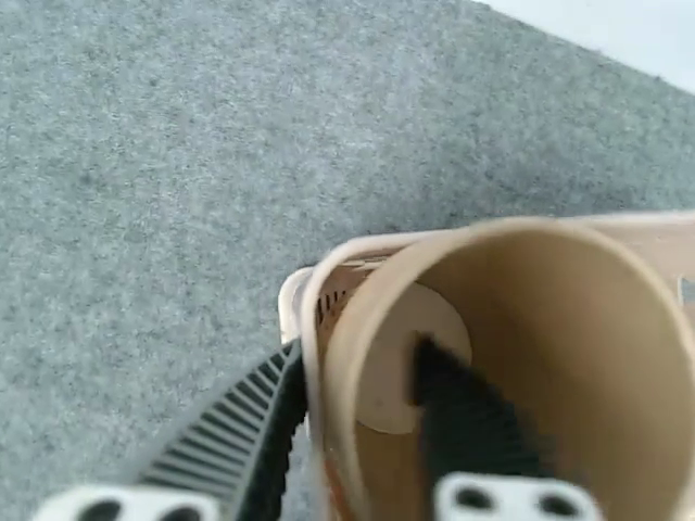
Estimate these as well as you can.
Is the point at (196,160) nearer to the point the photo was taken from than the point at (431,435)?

nope

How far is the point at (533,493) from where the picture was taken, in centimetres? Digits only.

7.3

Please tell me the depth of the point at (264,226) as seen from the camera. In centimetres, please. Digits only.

26.2

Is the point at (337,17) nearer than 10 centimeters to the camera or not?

nope

